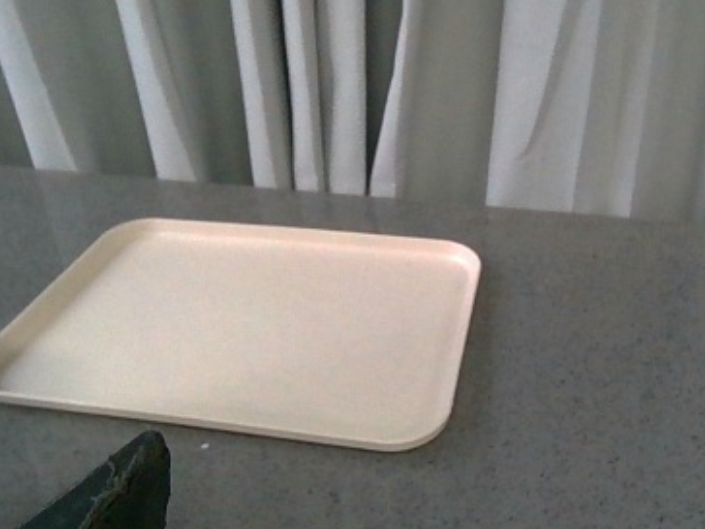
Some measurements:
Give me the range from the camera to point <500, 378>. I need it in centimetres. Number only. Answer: 47.9
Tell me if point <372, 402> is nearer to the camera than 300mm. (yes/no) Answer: no
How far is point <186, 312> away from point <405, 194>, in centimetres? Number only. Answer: 24.1
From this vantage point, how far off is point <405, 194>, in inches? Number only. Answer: 27.9
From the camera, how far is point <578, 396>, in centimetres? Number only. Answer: 45.9
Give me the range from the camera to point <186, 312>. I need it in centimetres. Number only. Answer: 56.4
